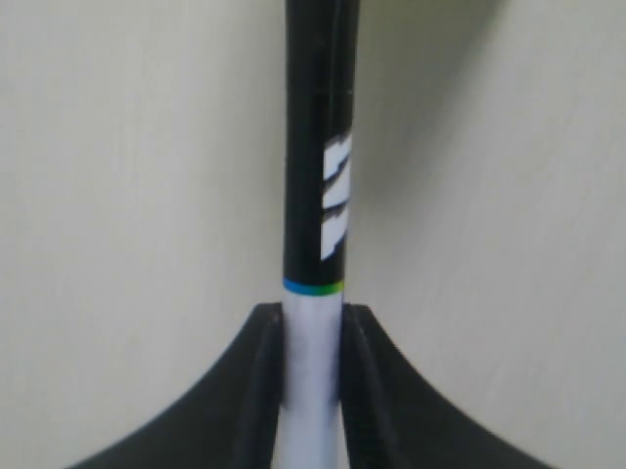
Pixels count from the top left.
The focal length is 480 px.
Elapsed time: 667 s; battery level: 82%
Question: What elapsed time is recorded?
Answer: The recorded elapsed time is 667 s.

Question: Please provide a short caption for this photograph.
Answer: Marker held between dark gripper fingers

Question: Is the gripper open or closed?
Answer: Closed around an object.

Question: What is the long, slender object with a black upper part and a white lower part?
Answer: It appears to be a marker.

Question: Report the depth value at point (529, 119). Roughly is fine. Say it as you would aloud.
Answer: Thirteen centimetres

